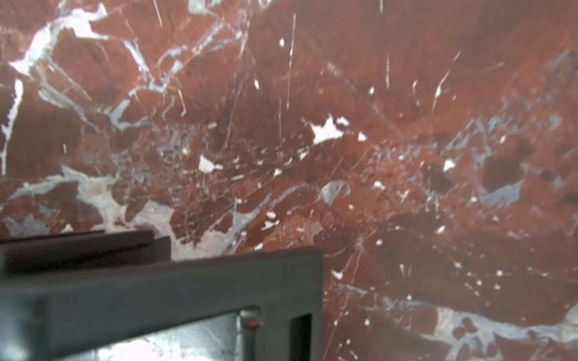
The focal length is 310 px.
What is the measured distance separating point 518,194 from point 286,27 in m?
0.114

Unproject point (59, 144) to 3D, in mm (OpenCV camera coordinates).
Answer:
(-92, -13, 122)

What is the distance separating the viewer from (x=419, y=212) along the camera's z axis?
13.0 centimetres

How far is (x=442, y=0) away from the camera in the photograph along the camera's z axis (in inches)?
5.40

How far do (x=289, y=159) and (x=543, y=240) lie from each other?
109 mm

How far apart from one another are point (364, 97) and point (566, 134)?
8.4 cm

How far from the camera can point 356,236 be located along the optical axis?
127 millimetres

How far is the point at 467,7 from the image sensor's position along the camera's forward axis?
13.8cm

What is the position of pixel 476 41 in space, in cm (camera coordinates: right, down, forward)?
(7.5, -5.2, 13.7)

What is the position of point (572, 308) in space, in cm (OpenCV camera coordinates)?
(11.8, 5.0, 13.1)

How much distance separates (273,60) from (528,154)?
11.0 centimetres

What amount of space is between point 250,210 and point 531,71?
0.126 m

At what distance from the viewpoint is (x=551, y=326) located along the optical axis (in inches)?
5.11

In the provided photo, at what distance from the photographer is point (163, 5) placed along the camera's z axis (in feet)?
0.424

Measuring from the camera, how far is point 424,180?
13.1 cm

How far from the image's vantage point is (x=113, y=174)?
123 millimetres

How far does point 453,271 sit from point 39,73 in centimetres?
18.3

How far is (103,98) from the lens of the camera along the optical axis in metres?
0.125
